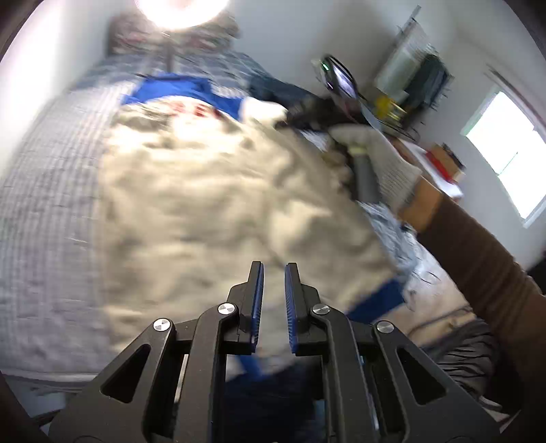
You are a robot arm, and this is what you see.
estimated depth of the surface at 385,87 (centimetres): 177.3
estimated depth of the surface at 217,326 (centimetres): 6.6
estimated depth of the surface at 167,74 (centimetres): 51.0
